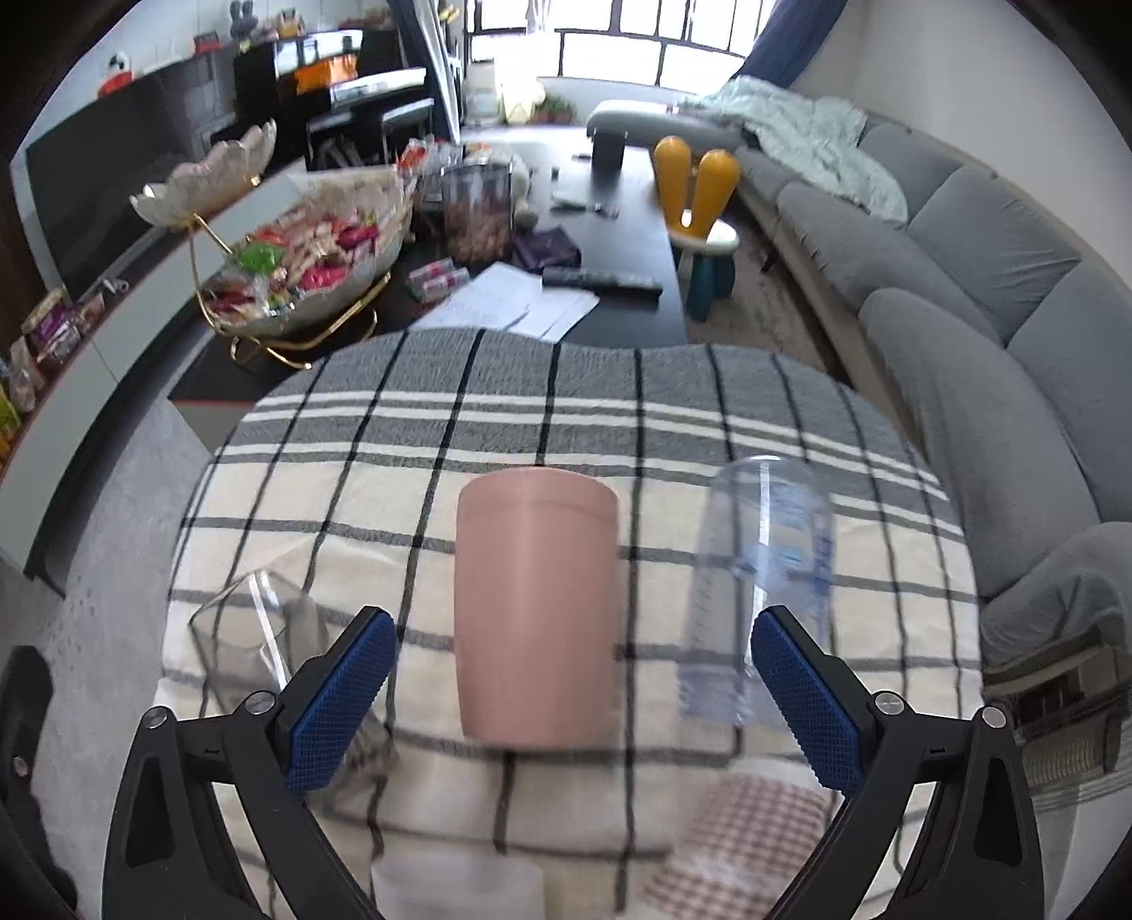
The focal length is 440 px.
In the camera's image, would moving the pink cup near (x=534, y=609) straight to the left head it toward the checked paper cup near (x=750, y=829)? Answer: no
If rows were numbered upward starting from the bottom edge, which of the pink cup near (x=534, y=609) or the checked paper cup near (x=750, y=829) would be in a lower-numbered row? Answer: the checked paper cup
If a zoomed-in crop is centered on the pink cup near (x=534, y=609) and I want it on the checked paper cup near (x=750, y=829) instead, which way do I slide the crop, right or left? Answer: right
